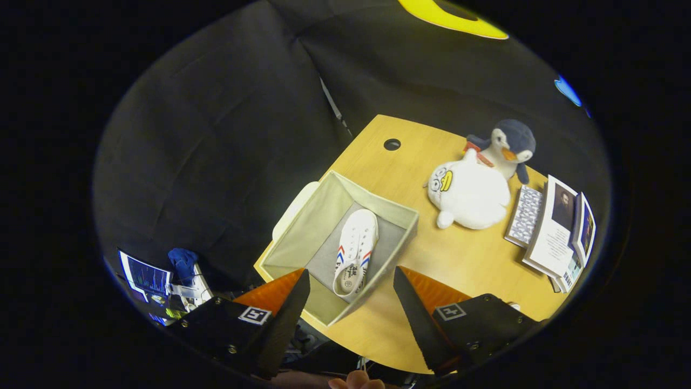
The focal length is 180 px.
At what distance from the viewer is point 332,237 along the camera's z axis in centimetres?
44.7

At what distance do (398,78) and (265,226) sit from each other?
1.051 m

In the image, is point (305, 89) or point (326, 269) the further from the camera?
point (305, 89)

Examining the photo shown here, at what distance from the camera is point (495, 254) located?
0.302 m

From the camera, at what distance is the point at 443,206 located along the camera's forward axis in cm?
34.8

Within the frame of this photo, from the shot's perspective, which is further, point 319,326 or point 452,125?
point 452,125

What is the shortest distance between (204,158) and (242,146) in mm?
192

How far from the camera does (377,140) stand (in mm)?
584

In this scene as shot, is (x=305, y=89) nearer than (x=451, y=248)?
No

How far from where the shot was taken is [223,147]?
595 millimetres

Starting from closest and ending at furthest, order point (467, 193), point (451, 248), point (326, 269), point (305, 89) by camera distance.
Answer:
point (467, 193)
point (451, 248)
point (326, 269)
point (305, 89)

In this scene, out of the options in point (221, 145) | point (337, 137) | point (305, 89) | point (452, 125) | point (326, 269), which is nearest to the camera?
point (326, 269)

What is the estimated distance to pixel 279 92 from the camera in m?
0.620

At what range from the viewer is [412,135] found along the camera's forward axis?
550 millimetres

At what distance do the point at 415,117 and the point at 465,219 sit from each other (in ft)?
1.624

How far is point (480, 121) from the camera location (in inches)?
15.14

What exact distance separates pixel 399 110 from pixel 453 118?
23.3 centimetres

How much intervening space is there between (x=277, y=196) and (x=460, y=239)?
882 millimetres

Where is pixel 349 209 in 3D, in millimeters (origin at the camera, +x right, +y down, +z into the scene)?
(-3, 25, 462)

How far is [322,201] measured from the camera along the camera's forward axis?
36.5 centimetres

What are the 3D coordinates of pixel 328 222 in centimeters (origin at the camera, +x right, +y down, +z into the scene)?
(-5.3, 5.9, 42.1)

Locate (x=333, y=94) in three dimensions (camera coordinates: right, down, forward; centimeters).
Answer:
(-9.1, -65.3, 77.5)

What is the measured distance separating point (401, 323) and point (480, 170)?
42.3cm
